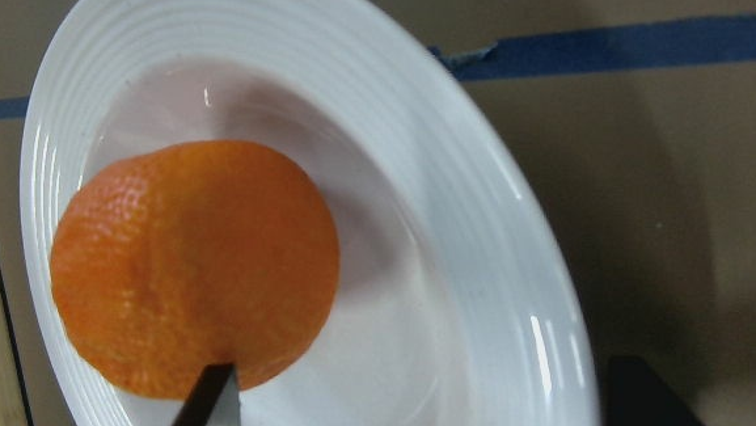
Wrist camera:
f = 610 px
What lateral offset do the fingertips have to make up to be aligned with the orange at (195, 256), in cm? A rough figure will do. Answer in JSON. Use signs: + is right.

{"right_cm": -5}

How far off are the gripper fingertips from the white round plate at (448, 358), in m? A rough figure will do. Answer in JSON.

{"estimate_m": 0.01}

